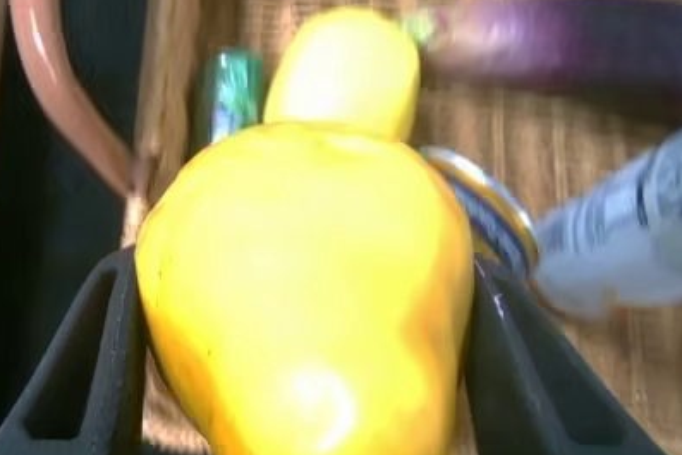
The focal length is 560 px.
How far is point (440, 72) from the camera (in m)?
0.25
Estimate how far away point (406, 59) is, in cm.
21.2
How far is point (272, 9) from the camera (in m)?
0.28
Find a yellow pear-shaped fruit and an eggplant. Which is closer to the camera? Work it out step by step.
Yellow pear-shaped fruit: pixel (306, 246), depth ≈ 8.9 cm
Eggplant: pixel (643, 54), depth ≈ 22.7 cm
Compare the depths: 8.9 < 22.7
Closer: yellow pear-shaped fruit
